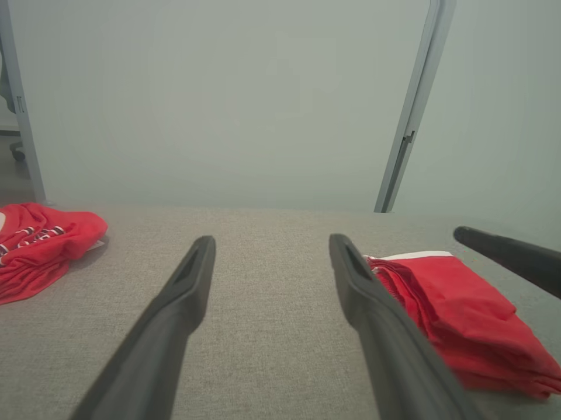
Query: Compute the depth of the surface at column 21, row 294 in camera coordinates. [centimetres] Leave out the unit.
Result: 25.8
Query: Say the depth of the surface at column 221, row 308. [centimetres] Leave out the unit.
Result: 27.5
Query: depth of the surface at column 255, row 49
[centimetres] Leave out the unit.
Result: 68.2
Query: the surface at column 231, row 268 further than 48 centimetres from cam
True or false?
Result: false
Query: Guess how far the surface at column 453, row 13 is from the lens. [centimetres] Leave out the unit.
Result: 72.9
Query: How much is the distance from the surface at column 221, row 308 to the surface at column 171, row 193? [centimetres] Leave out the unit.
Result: 58.7
